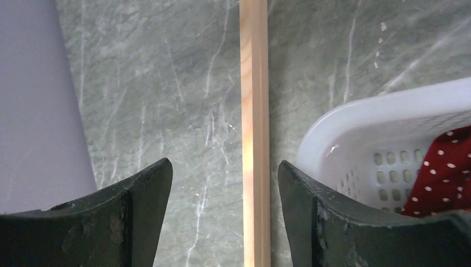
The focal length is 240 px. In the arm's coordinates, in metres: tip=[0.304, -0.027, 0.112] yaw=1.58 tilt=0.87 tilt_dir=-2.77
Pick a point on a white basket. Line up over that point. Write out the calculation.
White basket: at (380, 158)
Where the gripper would land: (258, 148)
Gap right in the image ≈ 0.099 m
Gap up in the image ≈ -0.006 m
Image right, in the arm's axes = (cos(yaw), sin(yaw)) = (cos(1.58), sin(1.58)) = (-0.009, 1.000)
Image up, in the arm's axes = (-sin(yaw), cos(yaw)) = (-1.000, -0.009)
Move = gap right * image right + gap up * image up = 0.099 * (-0.009, 1.000) + (-0.006) * (-1.000, -0.009) = (0.005, 0.099) m
Goal = tip + move = (0.304, -0.027) + (0.005, 0.099) = (0.309, 0.072) m
Length of the move = sqrt(0.005^2 + 0.099^2) = 0.099 m
Already lined up (within 0.02 m)? 0.099 >= 0.02, so no
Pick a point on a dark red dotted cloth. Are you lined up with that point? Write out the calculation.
Dark red dotted cloth: at (440, 193)
Where the gripper would land: (258, 148)
Gap right in the image ≈ 0.141 m
Gap up in the image ≈ -0.029 m
Image right, in the arm's axes = (cos(yaw), sin(yaw)) = (cos(1.58), sin(1.58)) = (-0.009, 1.000)
Image up, in the arm's axes = (-sin(yaw), cos(yaw)) = (-1.000, -0.009)
Move = gap right * image right + gap up * image up = 0.141 * (-0.009, 1.000) + (-0.029) * (-1.000, -0.009) = (0.028, 0.141) m
Goal = tip + move = (0.304, -0.027) + (0.028, 0.141) = (0.332, 0.114) m
Length of the move = sqrt(0.028^2 + 0.141^2) = 0.144 m
Lined up (within 0.02 m)? 0.144 >= 0.02, so no
